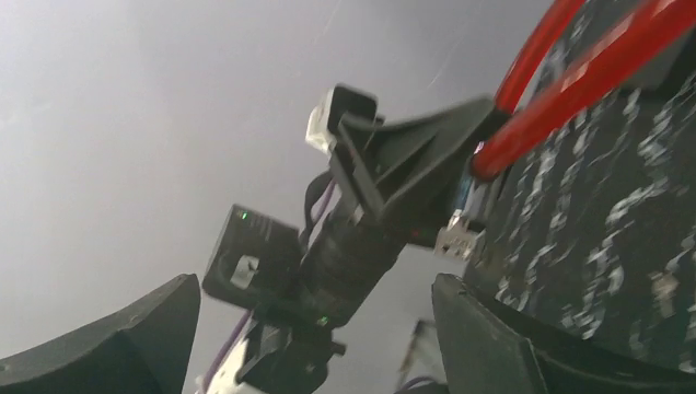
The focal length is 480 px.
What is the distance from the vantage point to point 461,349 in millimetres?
118

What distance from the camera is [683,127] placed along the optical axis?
1.537ft

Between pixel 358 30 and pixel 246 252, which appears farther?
pixel 358 30

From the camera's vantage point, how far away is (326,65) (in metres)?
0.726

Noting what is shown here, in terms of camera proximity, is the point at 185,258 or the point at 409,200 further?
the point at 185,258

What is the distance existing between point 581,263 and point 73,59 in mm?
701

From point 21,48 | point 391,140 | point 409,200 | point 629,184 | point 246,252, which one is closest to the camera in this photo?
point 409,200

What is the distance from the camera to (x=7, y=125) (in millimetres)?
639

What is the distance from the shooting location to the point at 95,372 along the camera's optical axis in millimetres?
76

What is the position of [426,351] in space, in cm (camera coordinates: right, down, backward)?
(12.8, 25.4, -77.2)

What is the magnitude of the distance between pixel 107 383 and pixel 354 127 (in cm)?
25.1

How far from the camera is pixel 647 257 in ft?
1.483

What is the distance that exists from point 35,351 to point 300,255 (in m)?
0.261

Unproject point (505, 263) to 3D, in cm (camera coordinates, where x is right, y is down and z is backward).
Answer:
(21.3, 9.1, -65.2)

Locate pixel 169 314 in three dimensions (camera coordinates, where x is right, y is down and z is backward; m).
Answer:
(-0.045, 0.030, -0.116)

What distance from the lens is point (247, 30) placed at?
696mm

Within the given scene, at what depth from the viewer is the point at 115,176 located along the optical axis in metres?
0.676

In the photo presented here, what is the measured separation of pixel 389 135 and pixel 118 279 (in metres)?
0.565

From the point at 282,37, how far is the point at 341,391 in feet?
1.896

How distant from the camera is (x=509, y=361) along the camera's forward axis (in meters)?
0.089

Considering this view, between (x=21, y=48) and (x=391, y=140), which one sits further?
(x=21, y=48)

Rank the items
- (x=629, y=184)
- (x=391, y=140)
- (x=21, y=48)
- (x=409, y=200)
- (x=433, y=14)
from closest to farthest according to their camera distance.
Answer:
(x=409, y=200) < (x=391, y=140) < (x=629, y=184) < (x=21, y=48) < (x=433, y=14)

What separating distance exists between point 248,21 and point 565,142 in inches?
18.34
